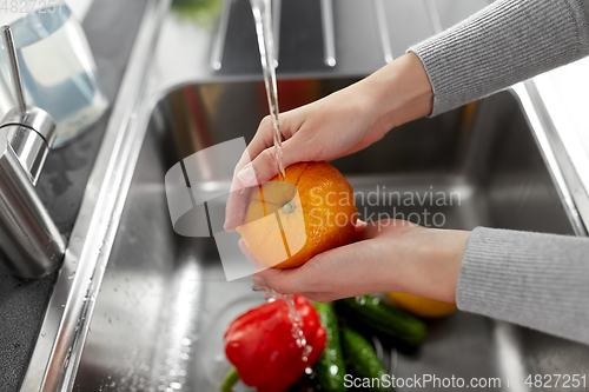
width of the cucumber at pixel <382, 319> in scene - 3 cm
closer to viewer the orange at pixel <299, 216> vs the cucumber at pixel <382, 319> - the orange
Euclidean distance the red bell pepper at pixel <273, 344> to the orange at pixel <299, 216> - 16 cm
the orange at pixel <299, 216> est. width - 8 cm
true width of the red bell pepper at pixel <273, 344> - 8 cm
